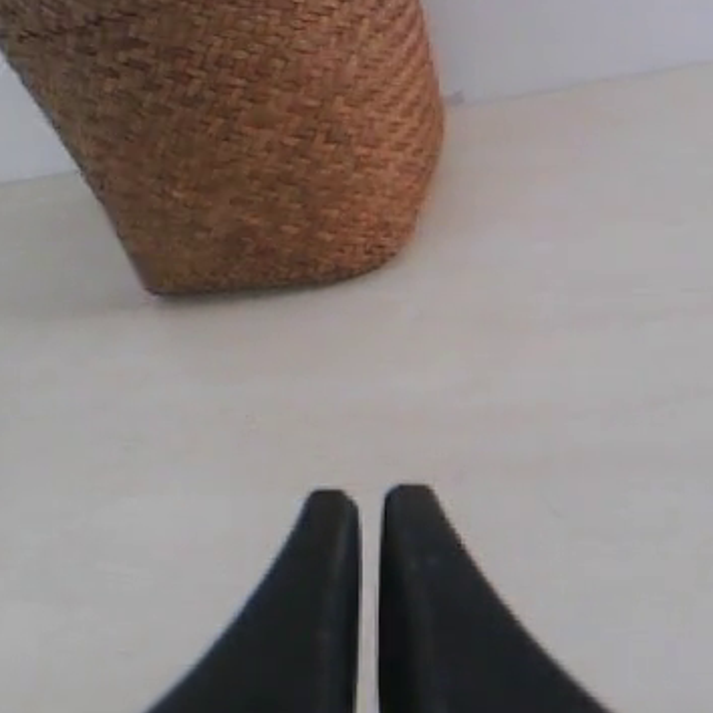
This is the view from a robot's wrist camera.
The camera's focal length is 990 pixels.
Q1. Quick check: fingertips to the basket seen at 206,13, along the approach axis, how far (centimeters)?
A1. 34.7 centimeters.

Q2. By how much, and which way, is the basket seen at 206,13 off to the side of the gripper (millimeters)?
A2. Left 68 millimeters.

